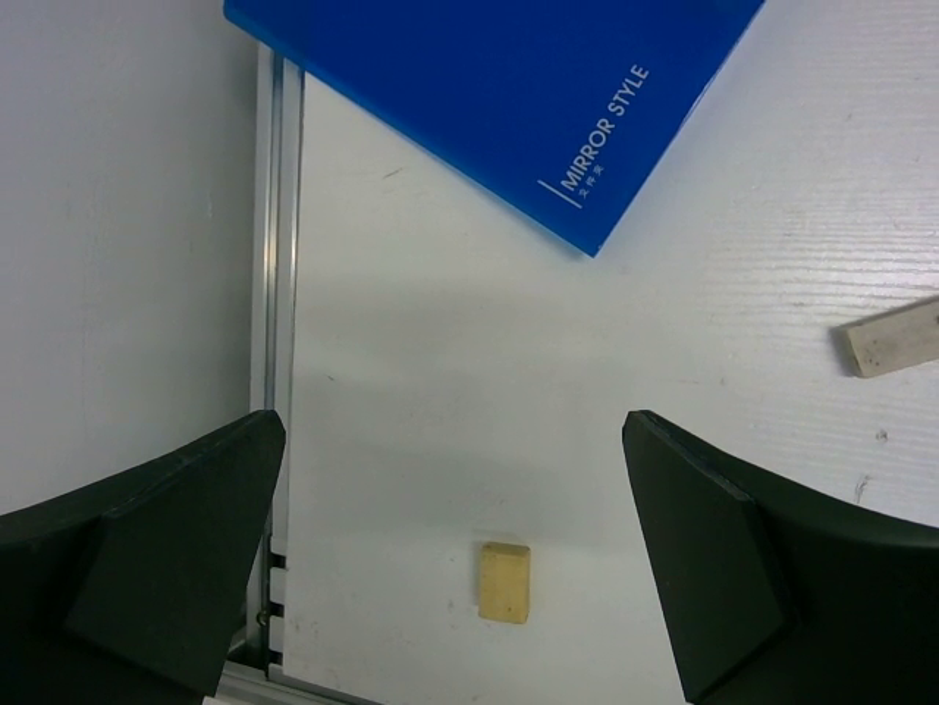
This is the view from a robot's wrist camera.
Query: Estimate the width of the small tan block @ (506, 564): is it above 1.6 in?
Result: No
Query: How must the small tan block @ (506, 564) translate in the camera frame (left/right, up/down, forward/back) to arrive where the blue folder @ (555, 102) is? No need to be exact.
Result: 1 in right, then 8 in up, then 1 in back
